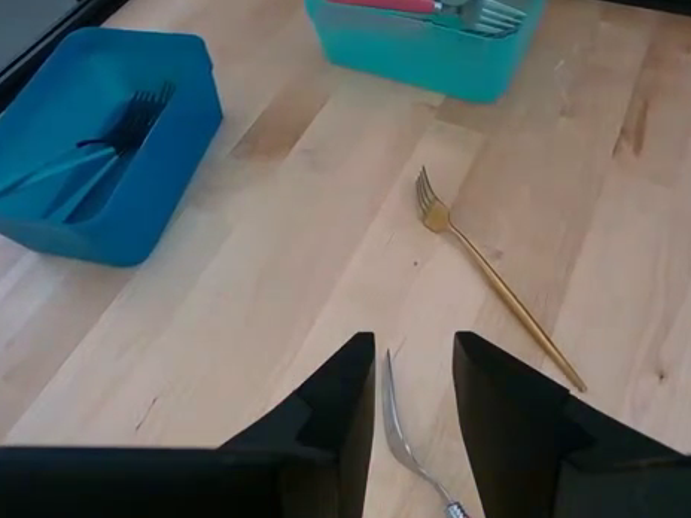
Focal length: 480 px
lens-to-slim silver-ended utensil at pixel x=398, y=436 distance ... 0.274 m.
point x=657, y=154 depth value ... 0.351 m.
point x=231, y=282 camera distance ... 0.343 m.
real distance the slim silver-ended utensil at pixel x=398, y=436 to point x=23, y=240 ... 0.299 m.
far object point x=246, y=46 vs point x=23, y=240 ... Point x=246, y=46.
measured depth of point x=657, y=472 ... 0.040 m.
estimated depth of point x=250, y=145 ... 0.409 m.
